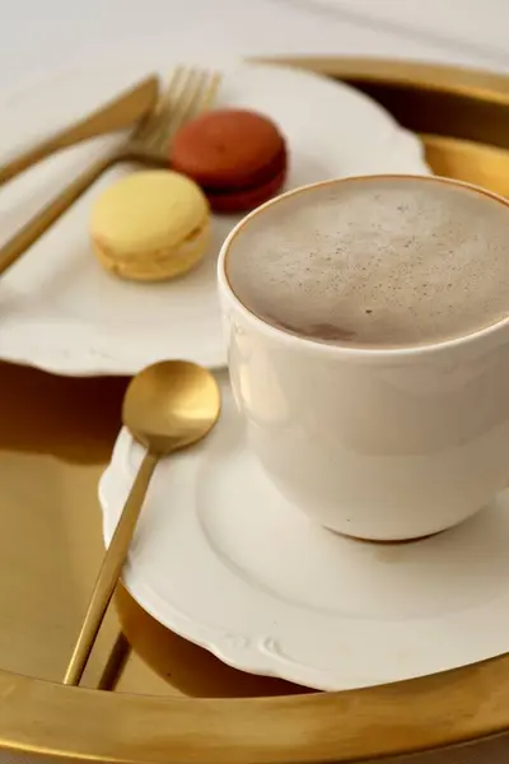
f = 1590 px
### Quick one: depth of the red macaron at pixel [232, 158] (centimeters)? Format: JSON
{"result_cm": 61.2}

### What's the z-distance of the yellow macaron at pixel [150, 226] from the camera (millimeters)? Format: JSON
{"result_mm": 579}

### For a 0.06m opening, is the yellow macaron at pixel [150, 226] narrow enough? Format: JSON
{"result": true}

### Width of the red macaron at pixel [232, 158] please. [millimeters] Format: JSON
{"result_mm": 45}

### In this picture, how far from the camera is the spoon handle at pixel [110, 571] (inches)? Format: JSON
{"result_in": 18.0}

